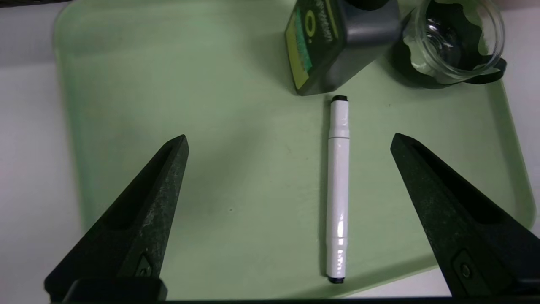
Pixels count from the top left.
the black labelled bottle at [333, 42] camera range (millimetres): 153
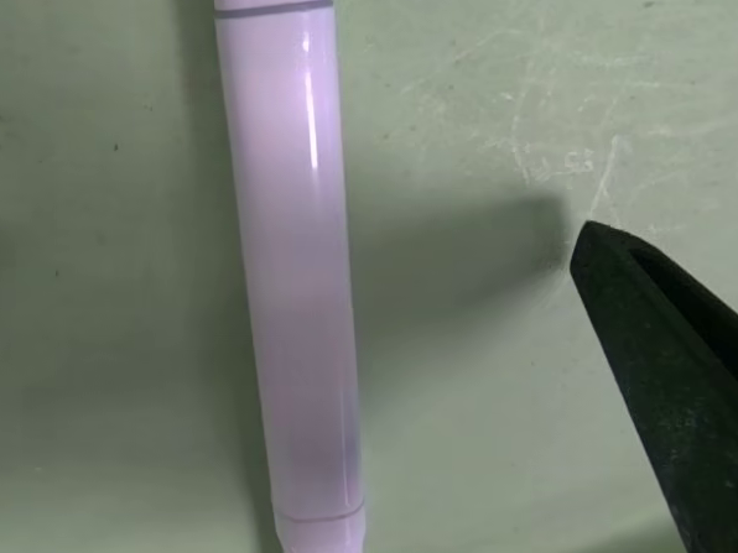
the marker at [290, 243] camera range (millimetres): 115
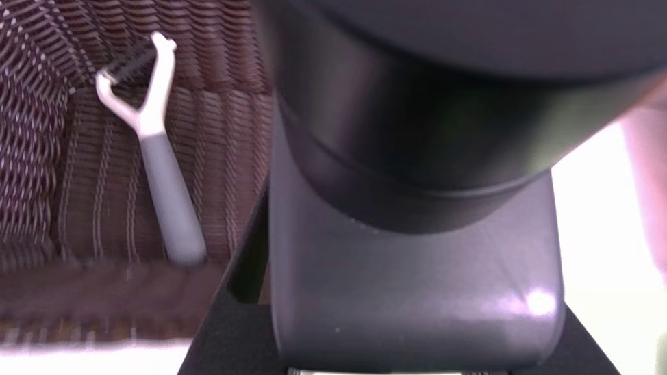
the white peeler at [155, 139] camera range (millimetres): 275
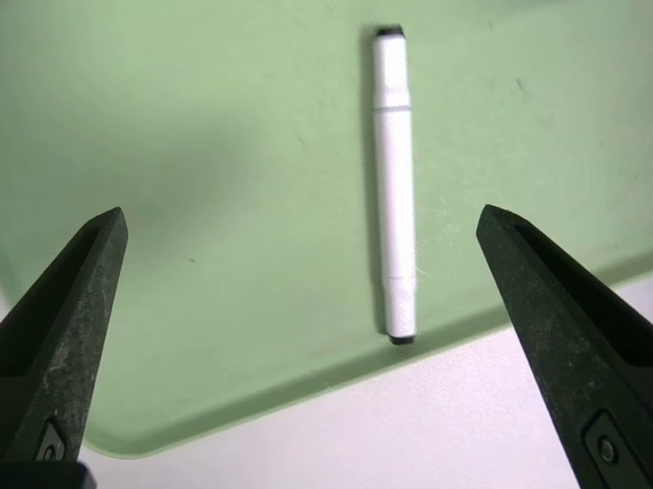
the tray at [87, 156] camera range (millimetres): 217
